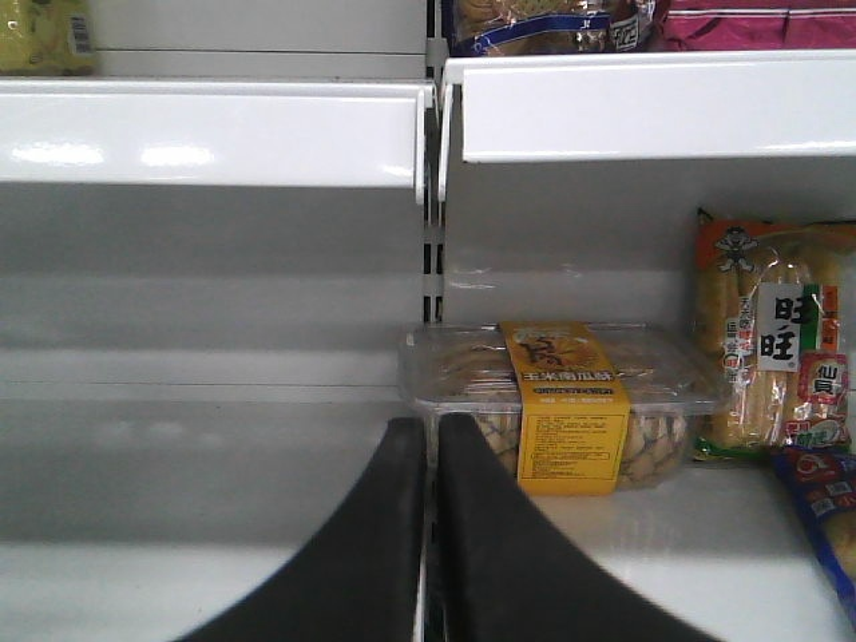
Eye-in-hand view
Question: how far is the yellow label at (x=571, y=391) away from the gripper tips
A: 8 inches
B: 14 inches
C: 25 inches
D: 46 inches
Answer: B

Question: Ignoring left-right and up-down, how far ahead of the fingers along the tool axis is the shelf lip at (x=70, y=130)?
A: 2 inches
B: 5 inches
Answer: B

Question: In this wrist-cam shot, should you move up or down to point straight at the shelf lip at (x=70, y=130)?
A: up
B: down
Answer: A

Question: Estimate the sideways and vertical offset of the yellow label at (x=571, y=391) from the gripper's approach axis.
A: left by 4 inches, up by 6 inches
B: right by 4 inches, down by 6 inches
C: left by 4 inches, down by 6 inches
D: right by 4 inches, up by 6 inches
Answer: B

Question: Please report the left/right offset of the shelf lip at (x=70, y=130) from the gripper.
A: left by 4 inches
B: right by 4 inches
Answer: A

